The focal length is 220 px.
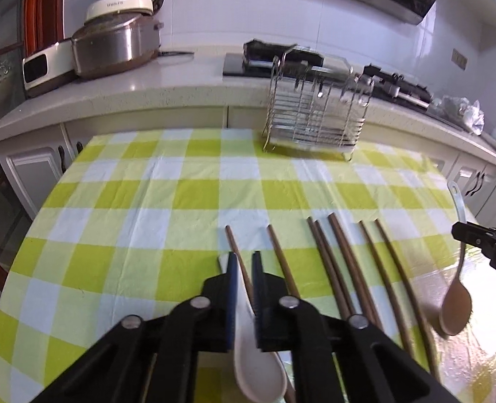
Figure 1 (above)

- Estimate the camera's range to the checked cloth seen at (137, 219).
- Maybe 24.2 centimetres.
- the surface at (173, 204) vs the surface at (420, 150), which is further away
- My answer is the surface at (420, 150).
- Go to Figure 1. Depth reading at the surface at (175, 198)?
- Estimated at 27.2 centimetres.
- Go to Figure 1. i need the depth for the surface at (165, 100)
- Its depth is about 35.1 centimetres.
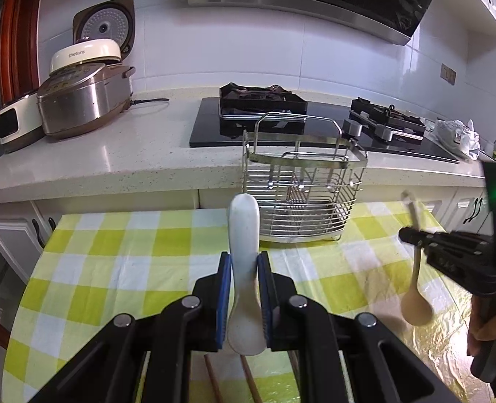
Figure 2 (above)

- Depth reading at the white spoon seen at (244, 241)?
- Estimated at 11.9 centimetres.
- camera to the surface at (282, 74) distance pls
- I'd say 78.0 centimetres.
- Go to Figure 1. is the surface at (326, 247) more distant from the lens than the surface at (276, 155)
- Nope
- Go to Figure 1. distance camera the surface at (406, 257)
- I'd estimate 22.8 centimetres.
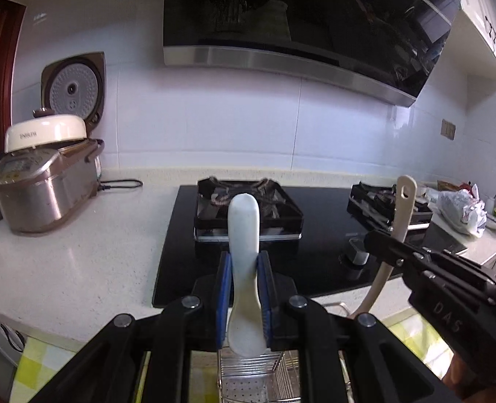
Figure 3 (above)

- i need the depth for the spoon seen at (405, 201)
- The depth is 13.3 centimetres.
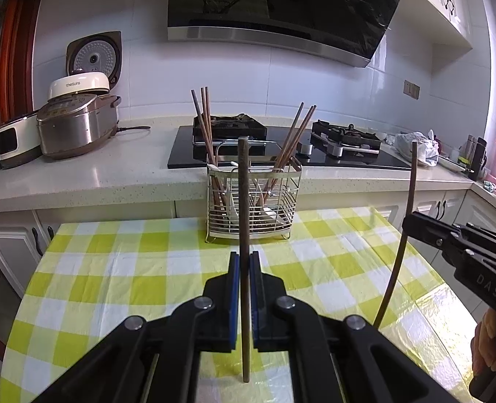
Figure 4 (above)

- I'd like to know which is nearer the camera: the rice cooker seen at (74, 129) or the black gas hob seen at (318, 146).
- The rice cooker is closest.
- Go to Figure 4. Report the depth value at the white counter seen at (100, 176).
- Roughly 41.8 centimetres.
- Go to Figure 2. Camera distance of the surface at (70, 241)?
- Roughly 29.7 centimetres.
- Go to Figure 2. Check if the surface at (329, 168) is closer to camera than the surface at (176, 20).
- Yep
